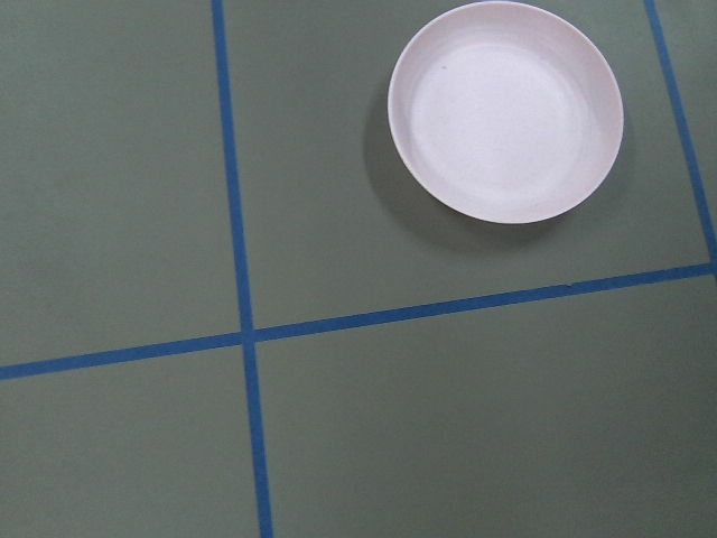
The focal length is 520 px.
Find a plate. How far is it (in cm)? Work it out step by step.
Position in the image: (506, 103)
Opposite edges: (389, 112), (622, 112)
Size in the image = 622 - 389 = 233 px
Real size: about 20.0 cm
Depth = focal length * real size / size in the image = 520 * 20.0 / 233 = 44.6 cm
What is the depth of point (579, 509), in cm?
41.1
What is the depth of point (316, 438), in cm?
40.9
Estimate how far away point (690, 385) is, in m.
0.432
